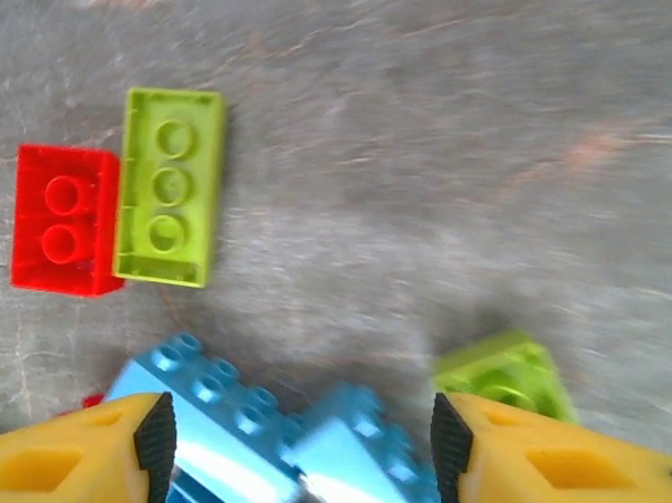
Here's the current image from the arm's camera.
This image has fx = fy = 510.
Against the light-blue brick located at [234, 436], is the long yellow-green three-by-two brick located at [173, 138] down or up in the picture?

up

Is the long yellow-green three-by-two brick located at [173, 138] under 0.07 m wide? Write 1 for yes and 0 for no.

1

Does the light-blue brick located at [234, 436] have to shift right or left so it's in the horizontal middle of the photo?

right

